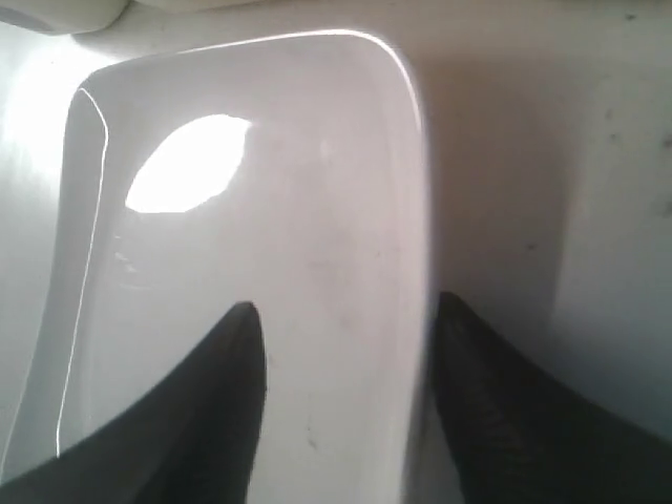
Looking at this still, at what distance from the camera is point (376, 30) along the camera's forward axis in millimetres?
139

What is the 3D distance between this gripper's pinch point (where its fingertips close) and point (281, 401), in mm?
28

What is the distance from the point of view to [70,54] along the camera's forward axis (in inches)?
10.95

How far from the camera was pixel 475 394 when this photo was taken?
0.085m

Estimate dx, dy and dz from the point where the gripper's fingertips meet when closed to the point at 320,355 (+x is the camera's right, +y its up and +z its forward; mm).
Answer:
(-3, -1, 17)

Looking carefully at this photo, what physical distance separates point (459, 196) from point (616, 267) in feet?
0.111

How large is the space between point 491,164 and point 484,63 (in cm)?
2.4

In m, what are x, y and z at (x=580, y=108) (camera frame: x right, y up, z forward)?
(0.047, 0.024, 0.101)

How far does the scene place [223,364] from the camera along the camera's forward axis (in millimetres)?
95

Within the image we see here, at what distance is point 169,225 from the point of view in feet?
0.620

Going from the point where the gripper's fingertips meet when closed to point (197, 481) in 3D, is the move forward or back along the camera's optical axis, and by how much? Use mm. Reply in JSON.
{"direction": "back", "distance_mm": 41}

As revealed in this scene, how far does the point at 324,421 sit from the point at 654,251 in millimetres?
84

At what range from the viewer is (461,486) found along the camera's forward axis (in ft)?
0.303

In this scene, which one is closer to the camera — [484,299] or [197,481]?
[197,481]

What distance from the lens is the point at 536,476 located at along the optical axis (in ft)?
0.218

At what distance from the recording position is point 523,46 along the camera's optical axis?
0.110 metres

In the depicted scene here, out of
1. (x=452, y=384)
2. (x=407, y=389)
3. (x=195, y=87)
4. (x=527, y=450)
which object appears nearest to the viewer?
(x=527, y=450)

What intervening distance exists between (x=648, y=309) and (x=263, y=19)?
0.141 metres

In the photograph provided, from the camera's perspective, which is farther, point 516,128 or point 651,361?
point 516,128

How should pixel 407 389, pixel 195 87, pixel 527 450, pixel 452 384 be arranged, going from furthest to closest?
1. pixel 195 87
2. pixel 407 389
3. pixel 452 384
4. pixel 527 450

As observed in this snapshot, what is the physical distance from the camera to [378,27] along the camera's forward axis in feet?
0.454

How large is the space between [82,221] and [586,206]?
20.5 cm

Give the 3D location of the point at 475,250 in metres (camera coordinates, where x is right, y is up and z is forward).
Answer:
(0.030, -0.004, 0.109)

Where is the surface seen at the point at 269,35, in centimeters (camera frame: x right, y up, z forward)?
(-2.1, 6.4, 16.9)

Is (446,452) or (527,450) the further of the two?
(446,452)

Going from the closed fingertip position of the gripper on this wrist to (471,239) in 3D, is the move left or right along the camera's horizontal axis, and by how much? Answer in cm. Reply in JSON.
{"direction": "right", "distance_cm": 3.0}
